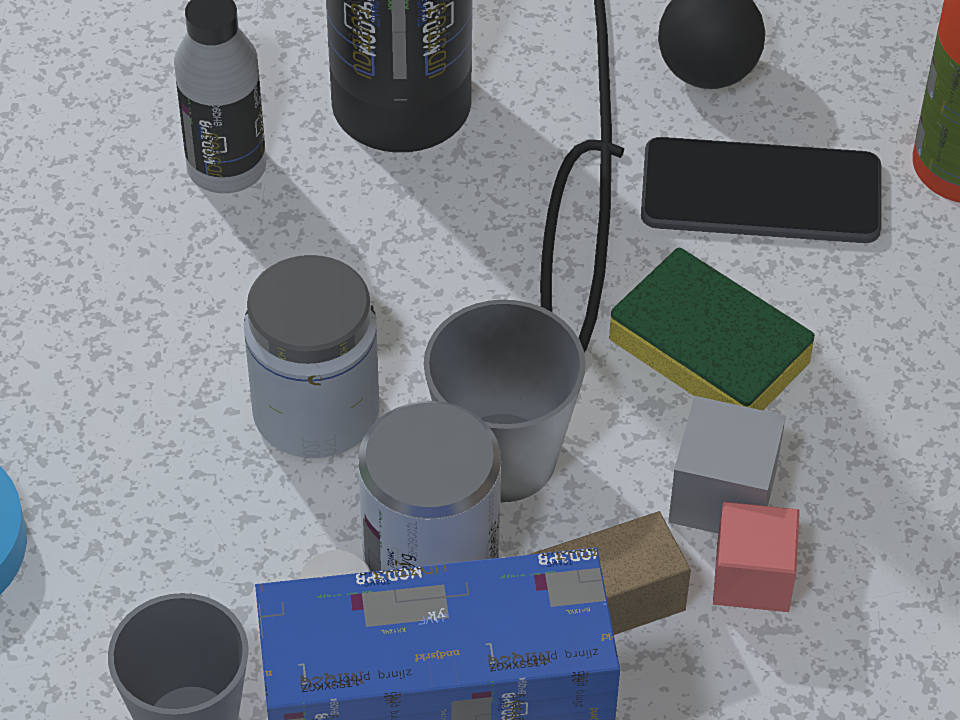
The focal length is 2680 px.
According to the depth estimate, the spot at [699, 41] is 1.64 m from the camera.
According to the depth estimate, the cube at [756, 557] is 1.43 m from the camera.
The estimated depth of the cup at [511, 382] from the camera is 1.51 m.
